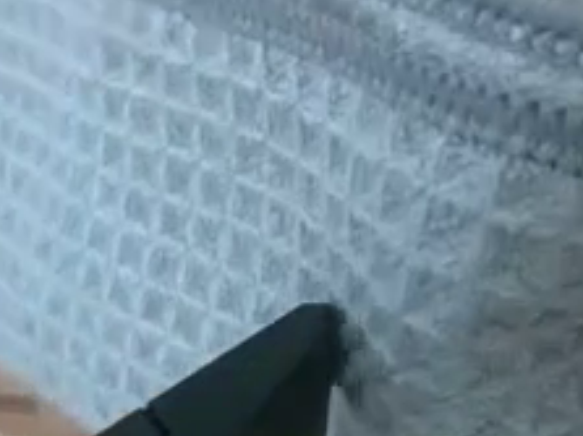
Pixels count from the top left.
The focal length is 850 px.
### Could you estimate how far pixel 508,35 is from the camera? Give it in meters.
0.10 meters

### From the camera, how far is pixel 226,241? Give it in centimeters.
13 centimeters

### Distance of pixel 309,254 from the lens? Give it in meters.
0.12 meters

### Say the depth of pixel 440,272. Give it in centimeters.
10 centimeters

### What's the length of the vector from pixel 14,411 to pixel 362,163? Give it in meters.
0.16 meters

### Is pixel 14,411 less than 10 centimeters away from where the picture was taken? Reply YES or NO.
NO

